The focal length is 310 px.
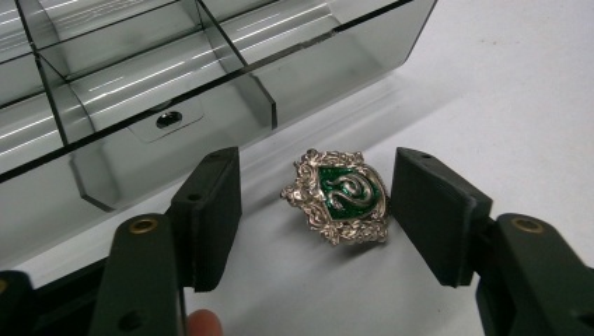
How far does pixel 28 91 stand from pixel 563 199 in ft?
0.664

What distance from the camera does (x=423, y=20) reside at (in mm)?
101

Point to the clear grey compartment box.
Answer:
(139, 90)

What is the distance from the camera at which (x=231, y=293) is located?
0.095m

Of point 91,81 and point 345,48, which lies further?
point 91,81

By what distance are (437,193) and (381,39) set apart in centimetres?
5.4

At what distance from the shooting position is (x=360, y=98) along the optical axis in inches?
5.05

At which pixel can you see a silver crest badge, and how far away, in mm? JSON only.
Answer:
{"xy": [339, 196], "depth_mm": 98}

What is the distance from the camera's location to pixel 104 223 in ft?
0.340

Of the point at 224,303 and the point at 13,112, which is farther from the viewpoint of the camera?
the point at 13,112

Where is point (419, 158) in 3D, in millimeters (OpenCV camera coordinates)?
(33, -3, 81)

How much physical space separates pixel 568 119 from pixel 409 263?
0.313 feet

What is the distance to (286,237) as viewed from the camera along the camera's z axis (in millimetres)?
103

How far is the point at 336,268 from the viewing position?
0.099 m

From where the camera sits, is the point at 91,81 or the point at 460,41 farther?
the point at 460,41

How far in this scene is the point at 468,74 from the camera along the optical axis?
13.5 cm

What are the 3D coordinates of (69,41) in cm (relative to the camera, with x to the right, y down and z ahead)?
(-8.0, -4.4, 10.5)

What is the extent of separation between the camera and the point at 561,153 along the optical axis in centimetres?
11.9

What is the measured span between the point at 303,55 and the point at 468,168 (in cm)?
7.8
